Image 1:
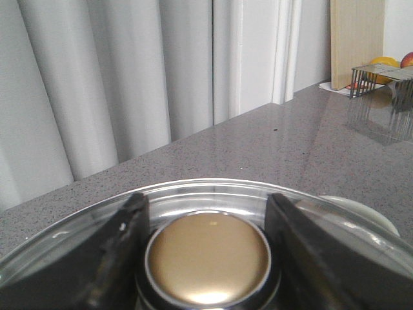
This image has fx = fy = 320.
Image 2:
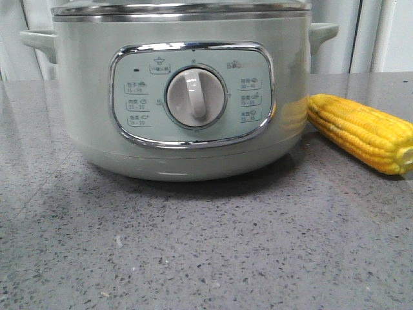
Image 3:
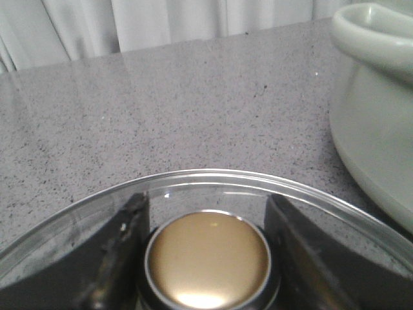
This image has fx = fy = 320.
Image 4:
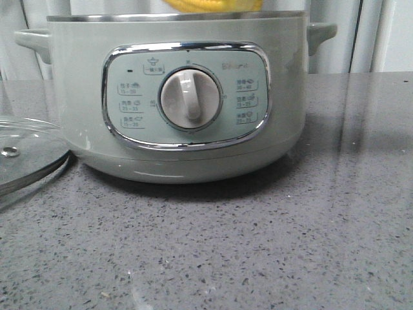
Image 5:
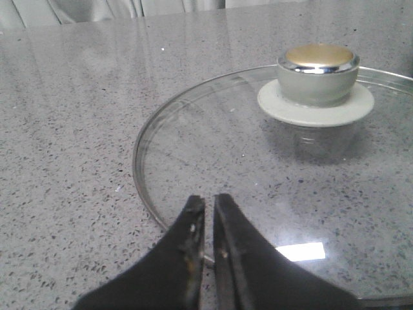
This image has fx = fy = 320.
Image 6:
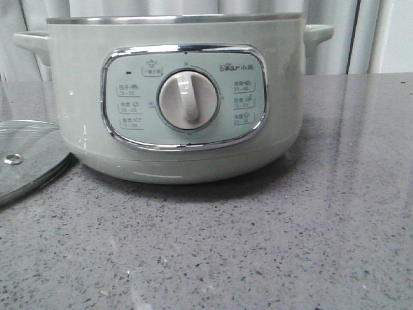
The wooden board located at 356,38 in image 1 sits 90.0 centimetres from the camera.
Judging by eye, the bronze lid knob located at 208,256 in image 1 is 8.8 centimetres from the camera.
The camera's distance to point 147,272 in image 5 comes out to 6.4 centimetres.
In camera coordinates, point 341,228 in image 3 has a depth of 19.7 centimetres.
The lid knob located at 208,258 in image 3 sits 8.5 centimetres from the camera.
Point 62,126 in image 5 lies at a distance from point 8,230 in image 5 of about 11.6 centimetres.
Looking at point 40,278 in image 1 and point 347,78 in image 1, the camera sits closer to point 40,278 in image 1.
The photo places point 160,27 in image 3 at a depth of 49.8 centimetres.
